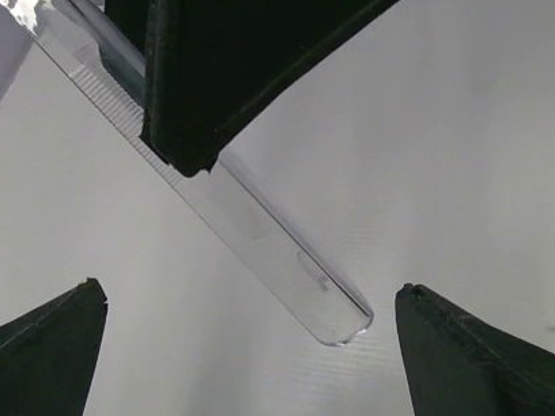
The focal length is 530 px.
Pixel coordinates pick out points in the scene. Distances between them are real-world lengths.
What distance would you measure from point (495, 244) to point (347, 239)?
121 millimetres

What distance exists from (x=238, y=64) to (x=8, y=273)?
48.3 centimetres

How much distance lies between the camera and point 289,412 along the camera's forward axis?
392 millimetres

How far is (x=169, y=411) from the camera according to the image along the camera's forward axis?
41.0cm

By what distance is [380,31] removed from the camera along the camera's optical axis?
1.930ft

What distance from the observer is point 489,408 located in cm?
8.7

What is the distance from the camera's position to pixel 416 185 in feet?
1.564

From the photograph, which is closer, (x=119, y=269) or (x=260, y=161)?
(x=119, y=269)

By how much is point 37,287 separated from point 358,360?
0.306 meters

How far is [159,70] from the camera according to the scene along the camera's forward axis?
0.107m

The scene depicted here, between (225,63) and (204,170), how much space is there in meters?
0.028

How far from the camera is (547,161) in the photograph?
465 mm

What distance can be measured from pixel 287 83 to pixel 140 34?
59 mm

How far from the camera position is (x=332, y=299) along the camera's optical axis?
0.453 ft

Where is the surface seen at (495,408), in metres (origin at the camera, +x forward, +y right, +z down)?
(0.085, 0.035, 0.033)

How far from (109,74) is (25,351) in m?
0.061

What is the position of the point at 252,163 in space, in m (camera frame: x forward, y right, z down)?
(0.526, -0.025, -0.043)

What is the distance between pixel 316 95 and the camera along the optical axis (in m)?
0.557

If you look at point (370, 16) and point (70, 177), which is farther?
point (70, 177)

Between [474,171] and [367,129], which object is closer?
[474,171]

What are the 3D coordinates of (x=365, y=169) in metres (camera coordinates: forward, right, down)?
(0.496, 0.081, -0.035)

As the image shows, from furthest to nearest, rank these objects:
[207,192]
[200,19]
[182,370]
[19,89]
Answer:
[19,89] > [182,370] > [207,192] > [200,19]

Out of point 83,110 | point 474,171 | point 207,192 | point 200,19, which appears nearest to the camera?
point 200,19
